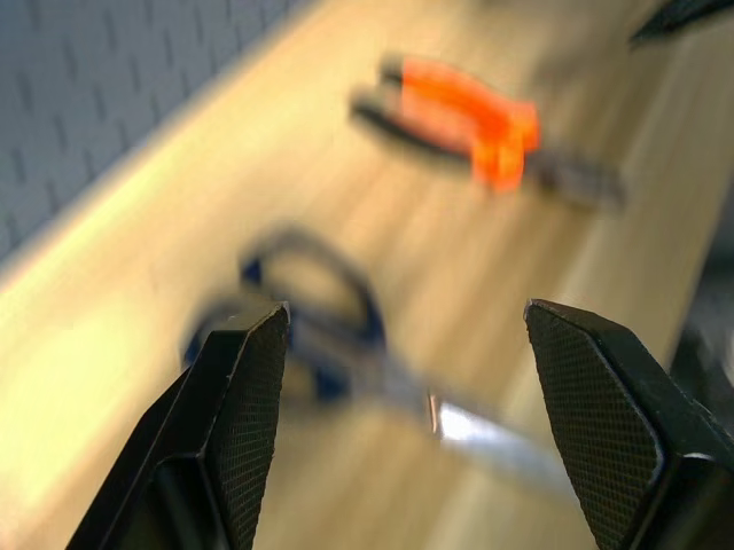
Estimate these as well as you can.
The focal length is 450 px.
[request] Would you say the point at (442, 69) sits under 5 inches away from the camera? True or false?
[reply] false
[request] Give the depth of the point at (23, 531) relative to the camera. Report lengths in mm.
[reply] 173 millimeters
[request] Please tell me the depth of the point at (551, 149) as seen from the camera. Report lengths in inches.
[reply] 10.2 inches
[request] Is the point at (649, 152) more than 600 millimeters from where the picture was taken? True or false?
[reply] false
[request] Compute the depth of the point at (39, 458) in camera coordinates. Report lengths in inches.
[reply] 7.3 inches
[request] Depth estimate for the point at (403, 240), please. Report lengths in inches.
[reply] 9.1 inches
